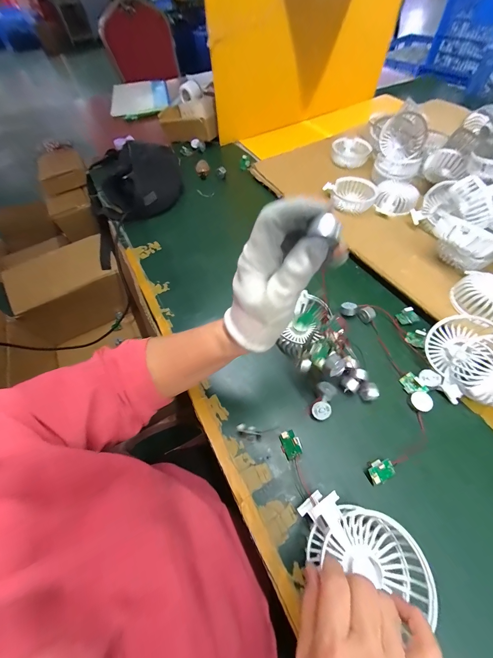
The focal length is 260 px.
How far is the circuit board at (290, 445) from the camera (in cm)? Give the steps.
Opposite edges: (283, 431), (295, 459)
True size: about 3.6 cm
Apparent size = sqrt((295 - 283)^2 + (459 - 431)^2) = 30 px
Distance from the camera = focal length * true size / apparent size = 260 * 3.6 / 30 = 31.2 cm
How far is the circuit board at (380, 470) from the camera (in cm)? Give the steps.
Opposite edges: (367, 477), (393, 464)
True size: about 3.2 cm
Apparent size = sqrt((393 - 367)^2 + (477 - 464)^2) = 29 px
Distance from the camera = focal length * true size / apparent size = 260 * 3.2 / 29 = 28.7 cm
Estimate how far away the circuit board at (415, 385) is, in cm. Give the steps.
Opposite edges: (408, 372), (426, 392)
True size: about 3.6 cm
Apparent size = sqrt((426 - 408)^2 + (392 - 372)^2) = 27 px
Distance from the camera = focal length * true size / apparent size = 260 * 3.6 / 27 = 34.7 cm
